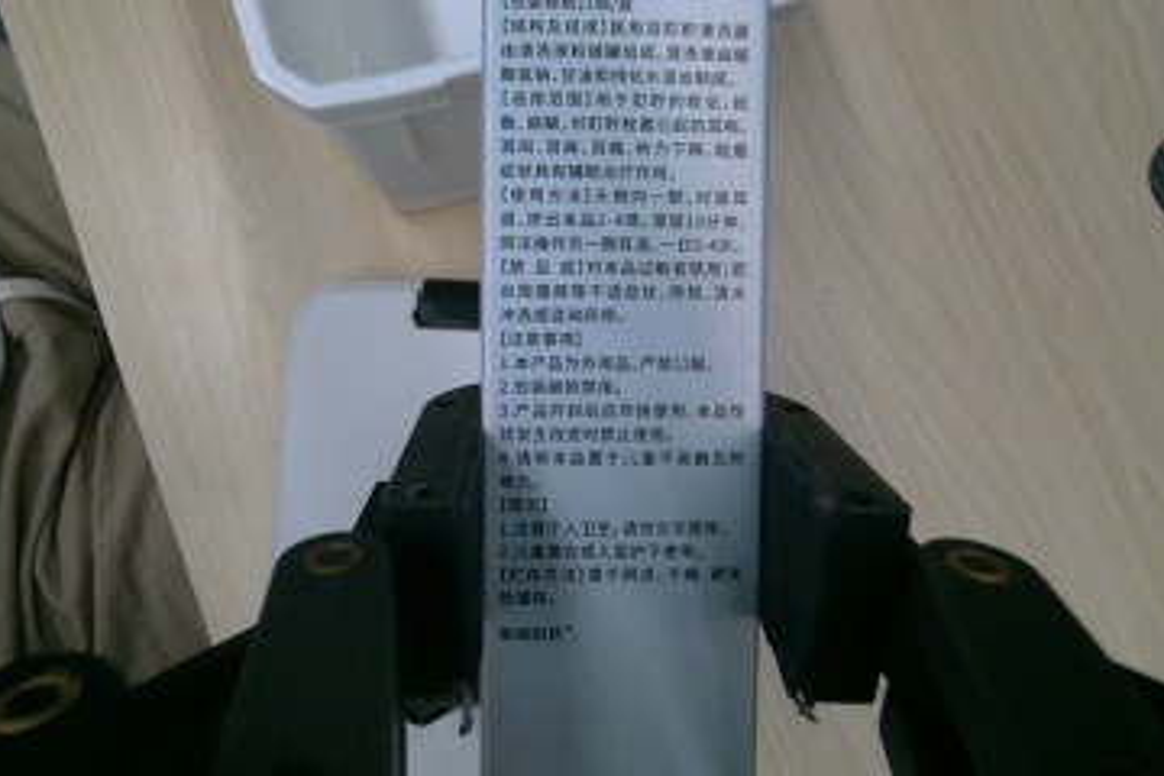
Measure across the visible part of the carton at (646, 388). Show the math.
Physical size ≈ 3.5 cm
Edges: (483, 388), (761, 388)
Size in the image = 761 − 483 = 278 px
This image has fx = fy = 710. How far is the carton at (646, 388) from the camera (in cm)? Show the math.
Distance from the camera = focal length × physical size / size in the image = 710 × 3.5 / 278 = 8.9 cm
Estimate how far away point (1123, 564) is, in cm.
32.9
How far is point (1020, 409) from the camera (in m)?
0.333
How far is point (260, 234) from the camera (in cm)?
32.8
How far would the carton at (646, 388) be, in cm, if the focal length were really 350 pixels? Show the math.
Distance from the camera = focal length × physical size / size in the image = 350 × 3.5 / 278 = 4.4 cm
